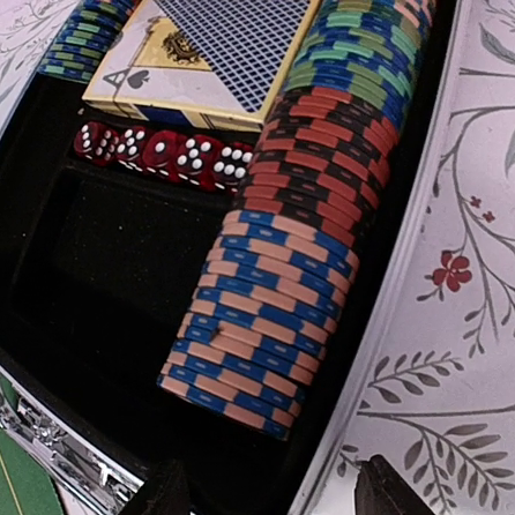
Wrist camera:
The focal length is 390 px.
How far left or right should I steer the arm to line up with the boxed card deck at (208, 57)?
23 millimetres to the left
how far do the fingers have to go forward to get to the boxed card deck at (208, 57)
90 millimetres
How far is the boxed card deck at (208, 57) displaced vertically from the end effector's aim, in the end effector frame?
105 millimetres up
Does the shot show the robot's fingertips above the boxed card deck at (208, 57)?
no
